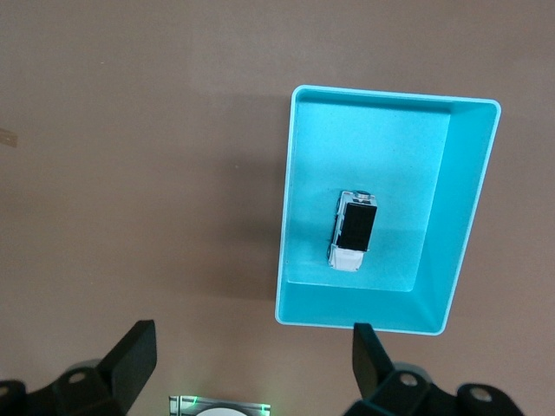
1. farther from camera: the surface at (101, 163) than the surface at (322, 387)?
No
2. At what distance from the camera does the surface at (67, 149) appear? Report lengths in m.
It's about 0.510 m away.
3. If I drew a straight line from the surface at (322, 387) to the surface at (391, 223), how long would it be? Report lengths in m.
It's about 0.344 m.
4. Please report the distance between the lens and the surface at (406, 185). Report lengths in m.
0.513 m, roughly.
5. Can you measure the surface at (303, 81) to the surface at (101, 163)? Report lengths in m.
I get 0.331 m.
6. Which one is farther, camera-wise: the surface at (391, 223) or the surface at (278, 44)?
My answer is the surface at (391, 223).
